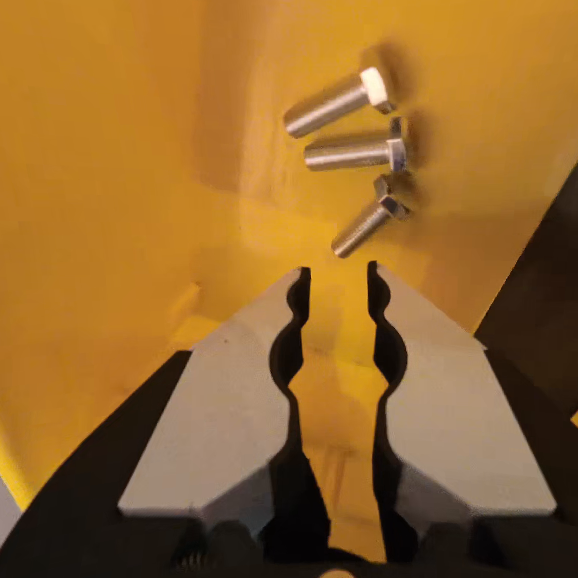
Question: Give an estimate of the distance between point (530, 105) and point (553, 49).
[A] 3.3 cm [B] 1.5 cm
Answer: B

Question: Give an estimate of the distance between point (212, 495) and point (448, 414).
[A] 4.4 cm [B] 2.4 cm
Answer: A

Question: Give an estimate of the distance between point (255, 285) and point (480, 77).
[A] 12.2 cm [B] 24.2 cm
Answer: A

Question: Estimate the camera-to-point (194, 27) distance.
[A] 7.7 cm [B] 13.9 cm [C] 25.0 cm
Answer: B

